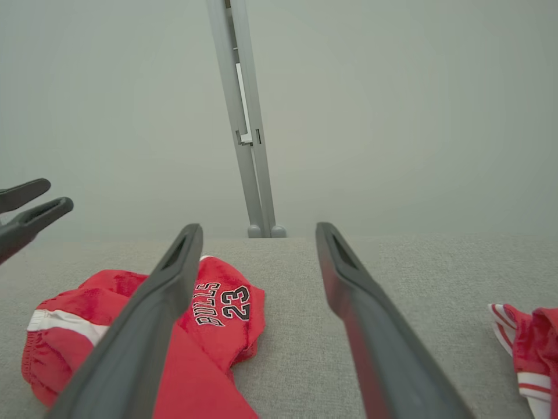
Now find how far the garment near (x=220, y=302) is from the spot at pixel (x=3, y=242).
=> Best guess: 19.5 centimetres.
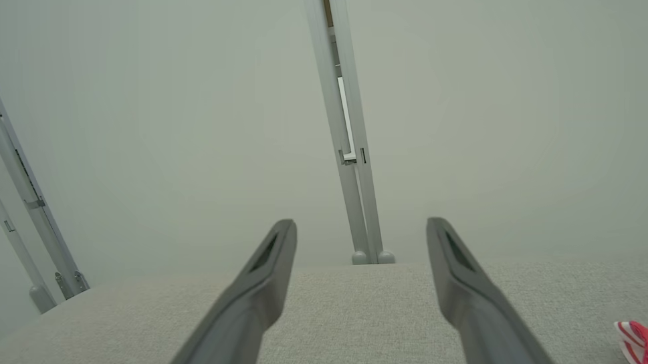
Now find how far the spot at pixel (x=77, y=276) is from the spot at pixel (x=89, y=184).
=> Best guess: 38.2 centimetres.
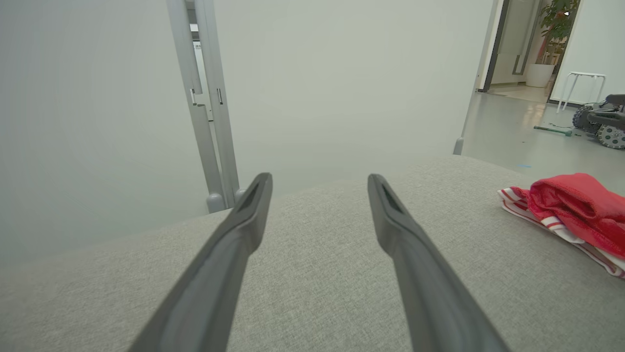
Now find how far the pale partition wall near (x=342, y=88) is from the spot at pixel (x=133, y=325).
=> Best guess: 64.1 centimetres.
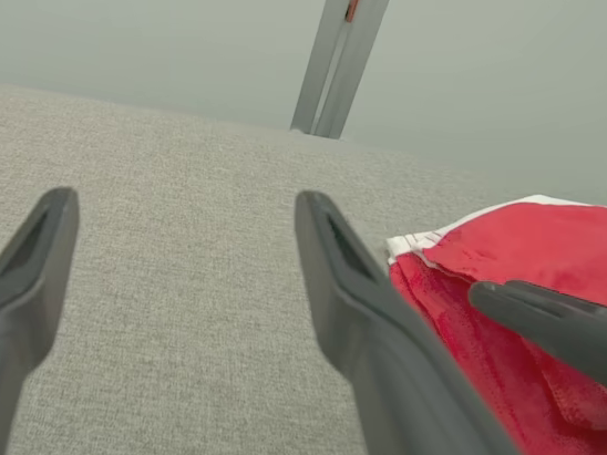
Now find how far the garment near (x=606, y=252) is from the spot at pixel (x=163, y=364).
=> Best guess: 22.5 centimetres.
